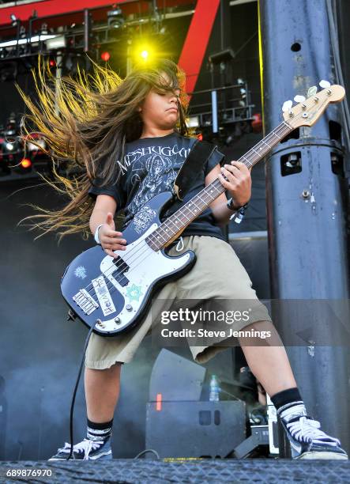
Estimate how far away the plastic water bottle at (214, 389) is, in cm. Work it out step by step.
Edges: (215, 375), (214, 401)
Real span ≈ 22.6 cm
Span in pixels = √((215 - 214)² + (401 - 375)²) = 26 px
Focal length ≈ 570 px
Depth = focal length · real span / span in pixels = 570 · 22.6 / 26 = 495.5 cm
